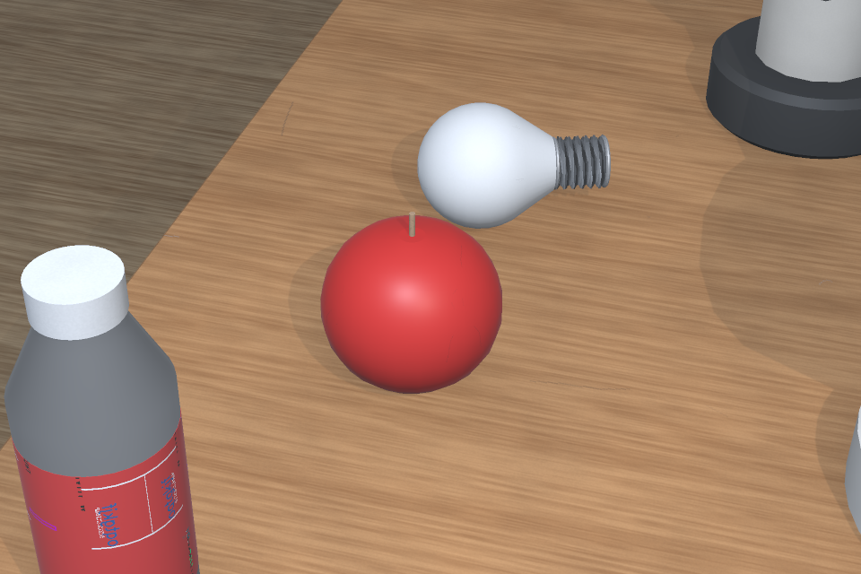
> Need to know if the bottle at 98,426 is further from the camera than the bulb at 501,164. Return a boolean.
False
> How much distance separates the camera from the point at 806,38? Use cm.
Its depth is about 74.6 centimetres.
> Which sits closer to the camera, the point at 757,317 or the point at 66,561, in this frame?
The point at 66,561 sits closer.
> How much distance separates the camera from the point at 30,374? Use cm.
The depth is 44.1 centimetres.
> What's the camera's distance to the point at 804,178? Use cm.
Depth: 74.8 centimetres.
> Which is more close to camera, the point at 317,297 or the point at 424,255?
That would be the point at 424,255.
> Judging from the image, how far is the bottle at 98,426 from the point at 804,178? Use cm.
Around 43.3 centimetres, point to point.
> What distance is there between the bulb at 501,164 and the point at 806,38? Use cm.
~18.9 centimetres
